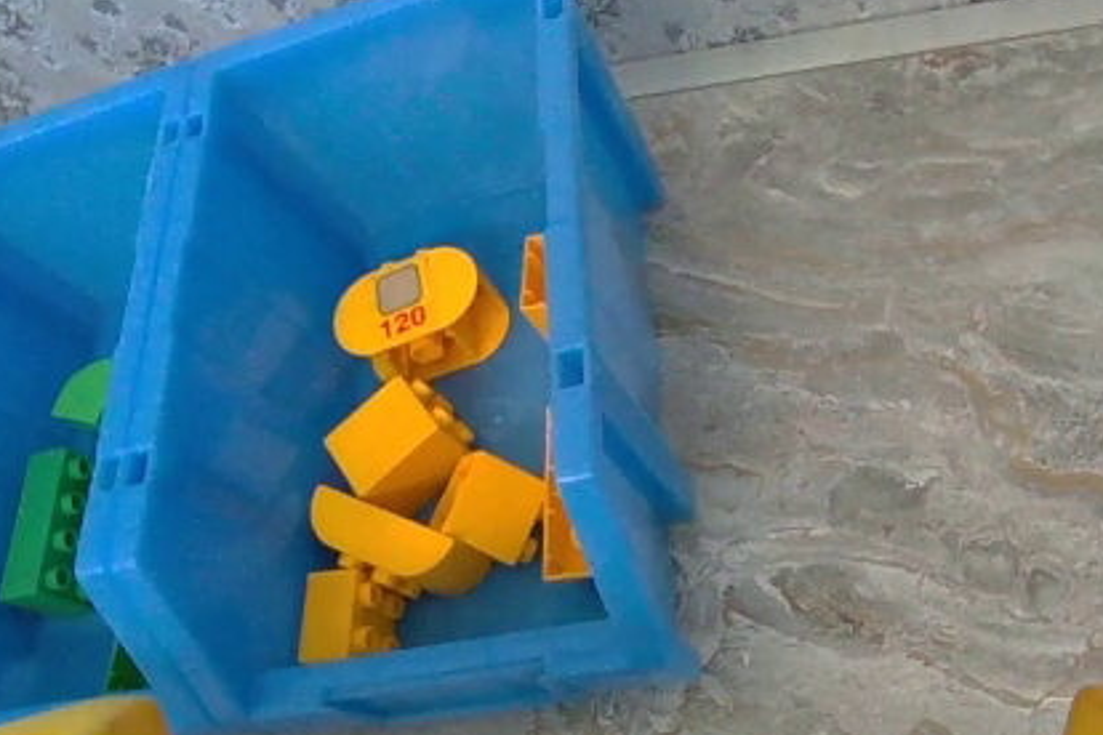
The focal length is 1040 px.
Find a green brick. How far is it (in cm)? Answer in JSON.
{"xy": [38, 581], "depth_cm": 41.2}
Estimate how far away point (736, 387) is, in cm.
38.2
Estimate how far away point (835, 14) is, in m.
0.456
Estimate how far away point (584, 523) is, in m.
0.269
